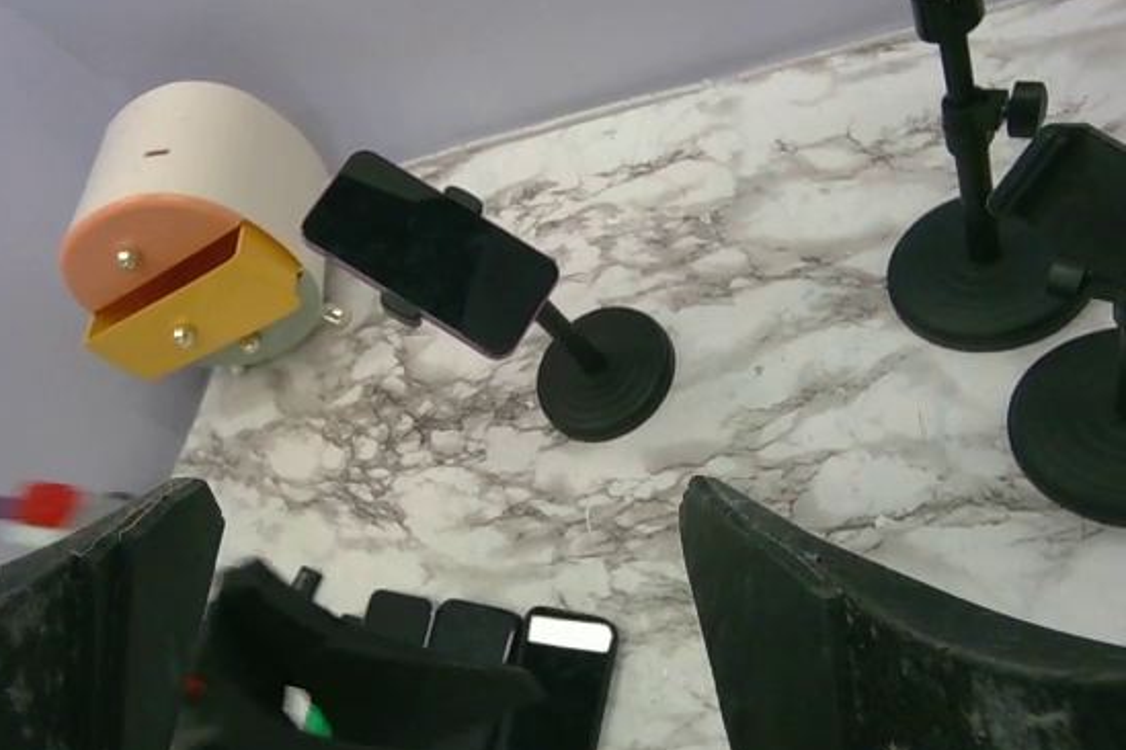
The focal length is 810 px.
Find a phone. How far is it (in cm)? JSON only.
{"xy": [390, 230], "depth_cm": 47.5}
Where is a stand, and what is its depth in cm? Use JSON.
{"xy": [969, 271], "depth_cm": 48.9}
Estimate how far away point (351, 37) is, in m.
0.781
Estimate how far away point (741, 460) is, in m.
0.539
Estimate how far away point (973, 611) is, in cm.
8.3
